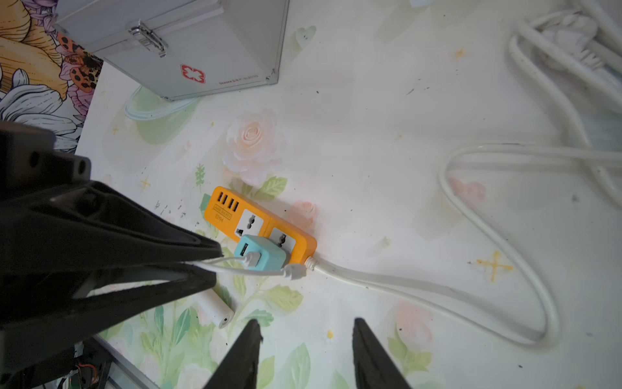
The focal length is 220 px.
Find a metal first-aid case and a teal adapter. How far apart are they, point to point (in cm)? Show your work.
Metal first-aid case: pixel (193, 47), depth ~ 29.7 cm
Teal adapter: pixel (270, 260), depth ~ 21.6 cm
Offset across the image ~ 27.7 cm
Depth offset = 29.7 - 21.6 = 8.1 cm
Total distance = sqrt(offset across the image**2 + depth offset**2) = sqrt(27.7**2 + 8.1**2) = 28.9 cm
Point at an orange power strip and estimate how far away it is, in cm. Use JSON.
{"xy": [238, 216], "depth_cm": 28.7}
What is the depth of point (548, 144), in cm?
20.4
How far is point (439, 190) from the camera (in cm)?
23.2
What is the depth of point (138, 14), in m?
0.260
